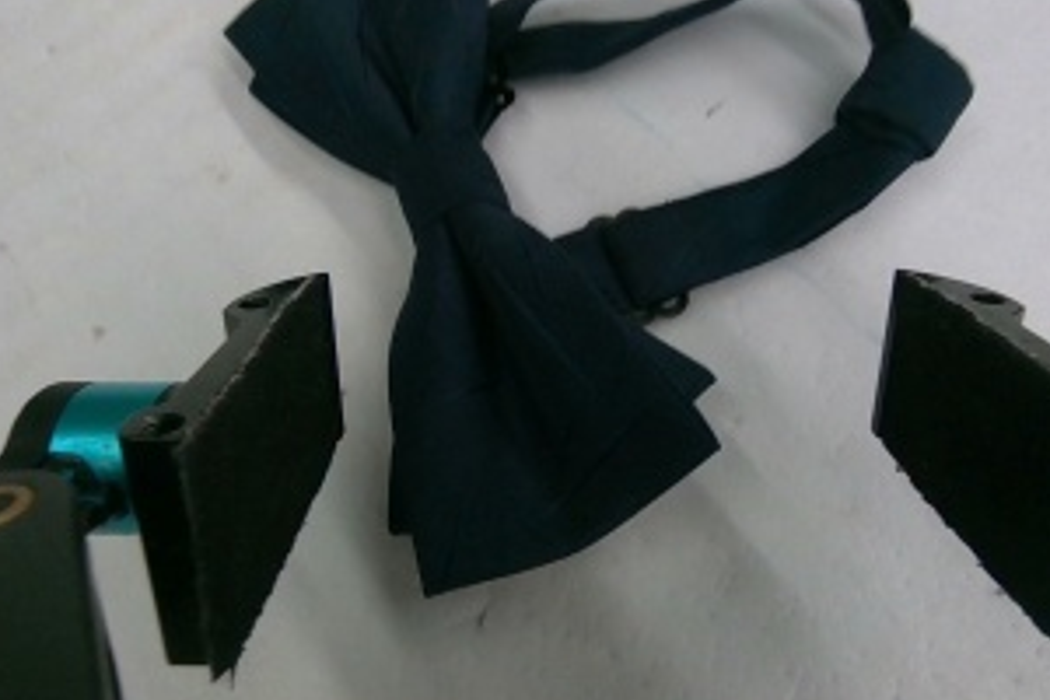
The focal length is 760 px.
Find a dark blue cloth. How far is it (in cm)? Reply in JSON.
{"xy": [551, 432], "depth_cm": 10.7}
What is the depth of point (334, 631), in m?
0.12
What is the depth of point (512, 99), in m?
0.15
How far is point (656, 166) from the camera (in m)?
0.14
